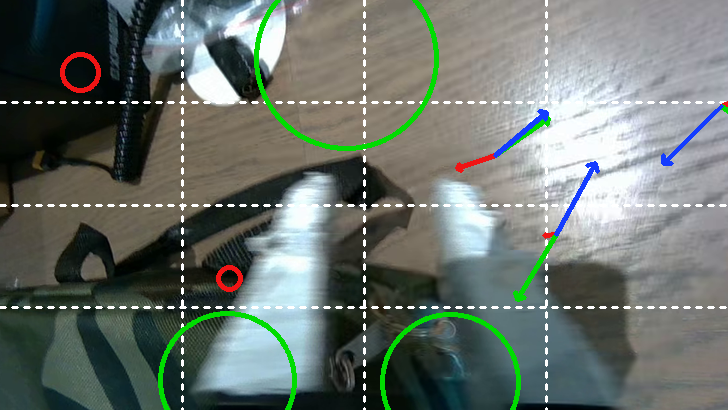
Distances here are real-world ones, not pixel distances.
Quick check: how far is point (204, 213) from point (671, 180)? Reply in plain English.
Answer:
Point (204, 213) and point (671, 180) sit about 34 centimetres from each other.
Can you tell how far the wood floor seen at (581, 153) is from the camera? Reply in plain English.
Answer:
Along the camera's viewing axis, the wood floor seen at (581, 153) is 26 centimetres out.
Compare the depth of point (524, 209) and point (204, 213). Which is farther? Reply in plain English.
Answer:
From the camera's viewpoint, the farther of point (524, 209) and point (204, 213) is point (204, 213).
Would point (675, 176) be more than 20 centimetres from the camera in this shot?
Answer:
Yes.
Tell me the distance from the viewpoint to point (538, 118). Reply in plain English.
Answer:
From the viewpoint of this photo, point (538, 118) is 27 centimetres away.
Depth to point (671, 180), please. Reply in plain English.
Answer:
The z-distance from the camera to point (671, 180) is 24 centimetres.
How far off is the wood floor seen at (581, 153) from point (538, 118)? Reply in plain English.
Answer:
Point (538, 118) and the wood floor seen at (581, 153) are 3 centimetres apart.
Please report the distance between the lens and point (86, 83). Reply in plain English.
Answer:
As far as I can tell, point (86, 83) is 36 centimetres from the camera.
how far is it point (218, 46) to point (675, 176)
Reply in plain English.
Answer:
Point (675, 176) lies at a distance from point (218, 46) of about 34 centimetres.
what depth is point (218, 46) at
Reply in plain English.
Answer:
Measured from the camera, point (218, 46) is 36 centimetres away.
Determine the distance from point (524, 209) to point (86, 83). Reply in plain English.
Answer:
From point (524, 209) to point (86, 83) it is 37 centimetres.
